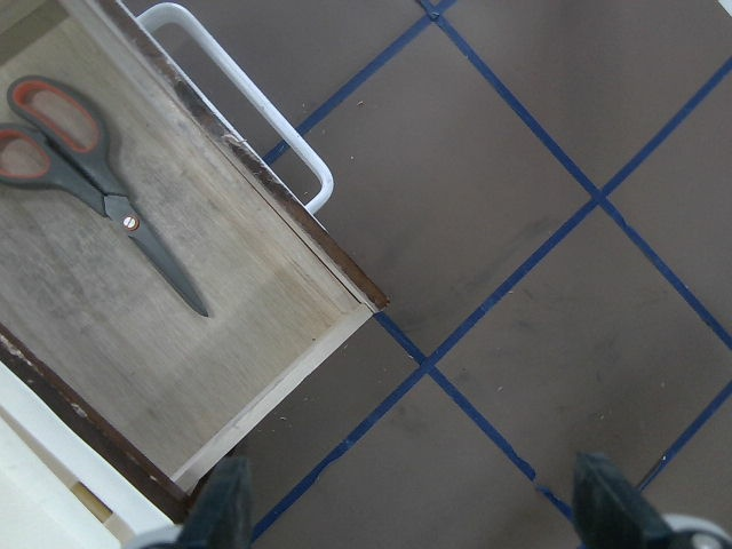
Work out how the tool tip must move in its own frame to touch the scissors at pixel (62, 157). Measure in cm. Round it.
22 to the left, 12 up and 20 forward
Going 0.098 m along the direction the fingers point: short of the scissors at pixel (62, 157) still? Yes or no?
Yes.
